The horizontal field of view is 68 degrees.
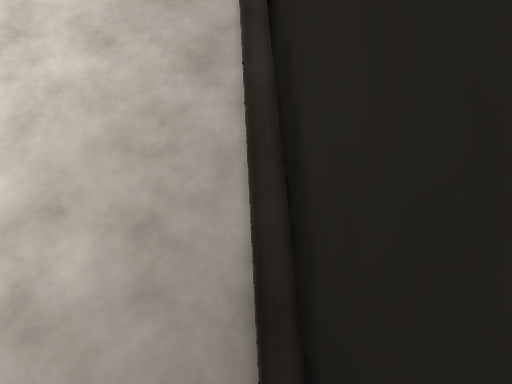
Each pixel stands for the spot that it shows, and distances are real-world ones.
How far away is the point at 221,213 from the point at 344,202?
2.499 ft

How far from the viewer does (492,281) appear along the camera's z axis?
191 millimetres

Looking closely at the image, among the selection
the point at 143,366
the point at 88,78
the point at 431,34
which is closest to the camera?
the point at 431,34

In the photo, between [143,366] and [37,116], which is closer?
[143,366]

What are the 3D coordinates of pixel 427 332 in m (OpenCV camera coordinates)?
(0.121, 0.099, 0.267)

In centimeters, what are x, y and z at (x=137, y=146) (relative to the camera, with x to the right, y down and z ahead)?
(-41.9, -16.1, 133.7)

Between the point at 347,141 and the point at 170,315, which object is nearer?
the point at 347,141

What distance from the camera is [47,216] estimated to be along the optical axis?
121.0 centimetres

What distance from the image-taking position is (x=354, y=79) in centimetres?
41.2

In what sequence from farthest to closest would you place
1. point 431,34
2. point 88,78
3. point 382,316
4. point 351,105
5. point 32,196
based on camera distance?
point 88,78, point 32,196, point 351,105, point 382,316, point 431,34

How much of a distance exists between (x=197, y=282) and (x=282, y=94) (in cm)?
64.0

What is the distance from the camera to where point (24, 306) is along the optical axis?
42.37 inches

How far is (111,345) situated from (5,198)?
0.624 m

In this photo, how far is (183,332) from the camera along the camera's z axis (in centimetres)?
103.9

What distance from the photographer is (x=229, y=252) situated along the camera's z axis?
1.147 metres

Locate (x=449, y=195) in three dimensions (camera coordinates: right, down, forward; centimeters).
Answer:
(11.7, 0.2, 22.8)

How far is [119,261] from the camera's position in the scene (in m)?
1.137

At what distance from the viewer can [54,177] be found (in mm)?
1279

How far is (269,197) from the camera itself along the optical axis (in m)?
1.235

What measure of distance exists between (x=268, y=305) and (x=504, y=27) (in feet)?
3.231

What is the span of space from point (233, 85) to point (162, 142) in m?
0.364

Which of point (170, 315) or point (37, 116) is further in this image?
point (37, 116)

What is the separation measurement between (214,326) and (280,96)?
2.498ft
